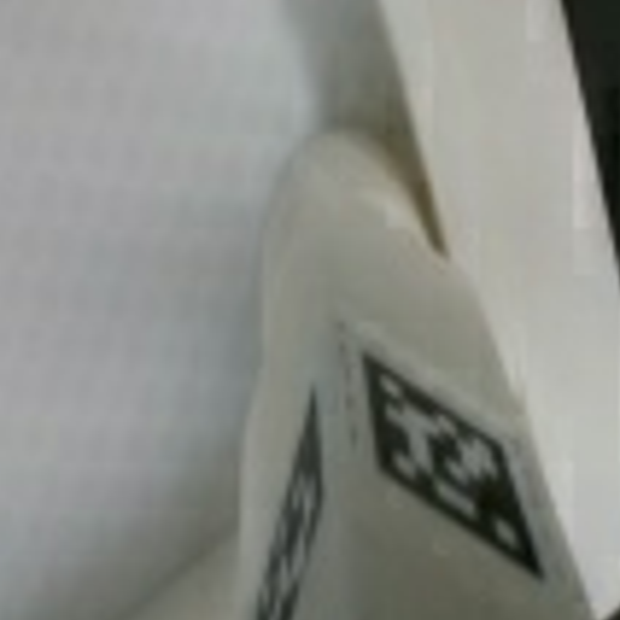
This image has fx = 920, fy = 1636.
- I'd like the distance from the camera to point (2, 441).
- 18.9 centimetres
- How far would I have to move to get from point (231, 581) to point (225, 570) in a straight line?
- 0.4 centimetres
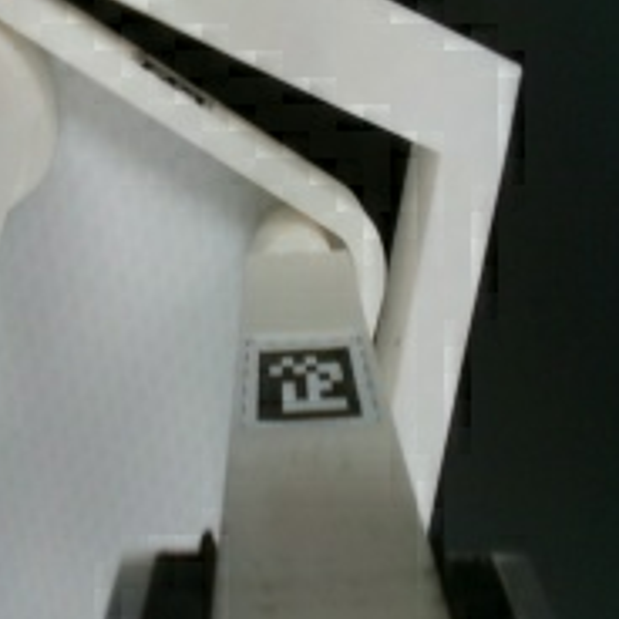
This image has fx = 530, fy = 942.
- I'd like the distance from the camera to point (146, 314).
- 19.4 centimetres
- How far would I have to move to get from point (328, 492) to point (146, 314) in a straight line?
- 13.0 centimetres
